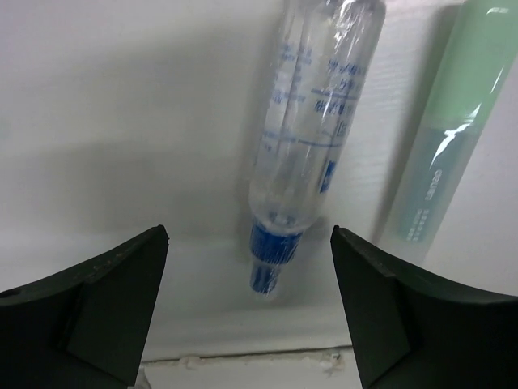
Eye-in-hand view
how far is the green marker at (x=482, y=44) off the gripper centerline, left or right?
right: 8.5 centimeters

After going 4 centimeters forward, am I still short of the green marker?
no

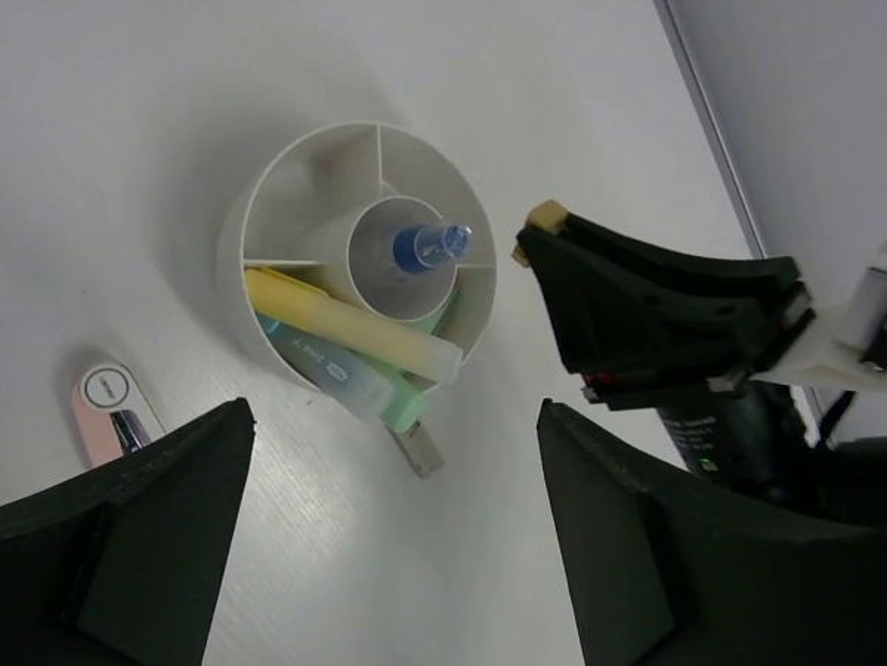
how far is the yellow marker at (x=281, y=298) off the gripper centerline, left or right?
left: 5.8 centimeters

After going 20 centimeters forward, am I still short of the yellow marker at (x=281, y=298)?
no

